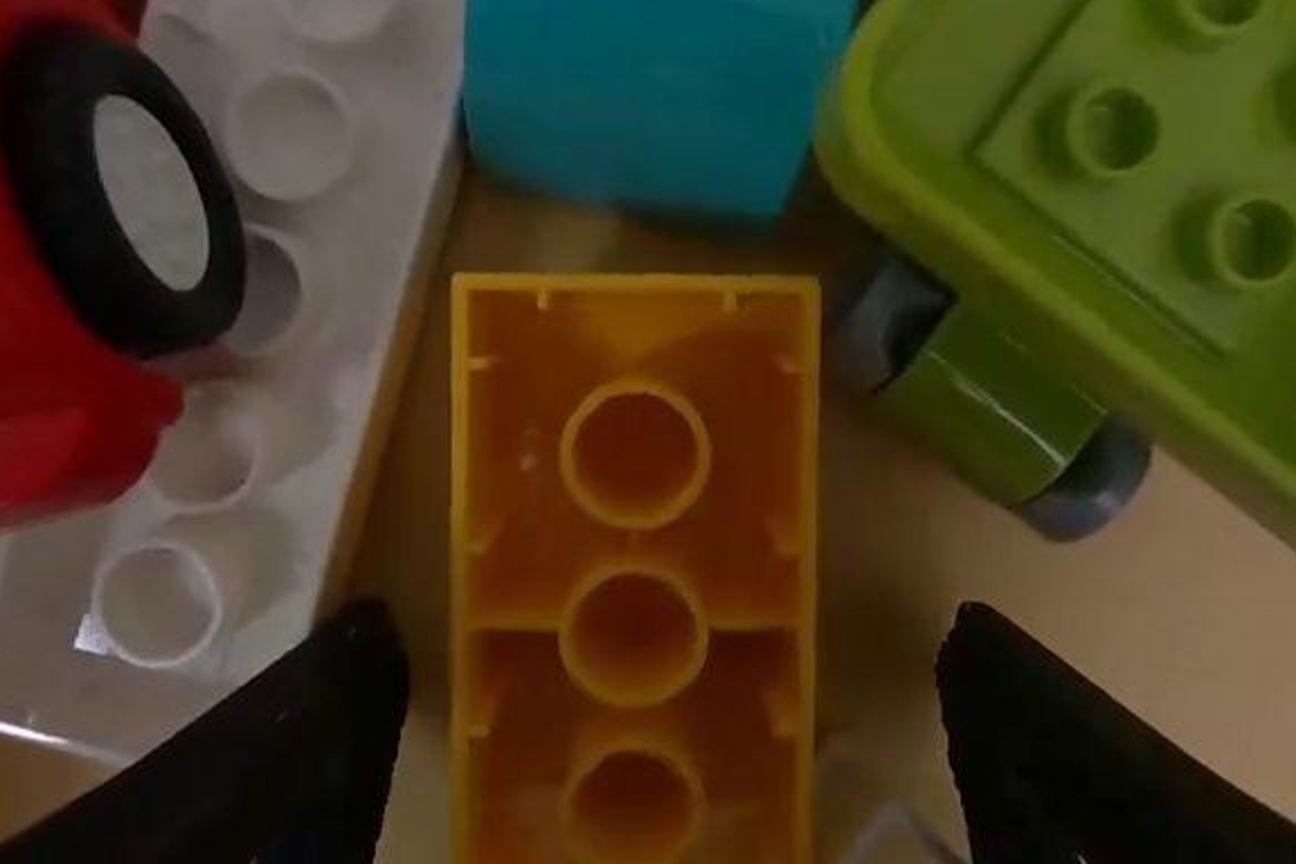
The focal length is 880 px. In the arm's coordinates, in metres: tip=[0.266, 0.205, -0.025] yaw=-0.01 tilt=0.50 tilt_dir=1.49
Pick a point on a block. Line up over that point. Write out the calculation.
Block: at (635, 415)
Spot straight below the gripper: (667, 653)
Gap right in the picture: about -0.004 m
Gap up in the picture: about 0.027 m
Picture right, in the arm's axes = (cos(yaw), sin(yaw)) = (cos(-0.01), sin(-0.01)) = (1.000, -0.010)
Picture up, in the arm's axes = (-sin(yaw), cos(yaw)) = (0.010, 1.000)
Move = gap right * picture right + gap up * picture up = -0.004 * (1.000, -0.010) + 0.027 * (0.010, 1.000) = (-0.004, 0.027) m
Target = tip + move = (0.266, 0.205) + (-0.004, 0.027) = (0.262, 0.232) m
Length of the move = sqrt((-0.004)^2 + 0.027^2) = 0.027 m
Lined up already (within 0.02 m)? 0.027 >= 0.02, so no
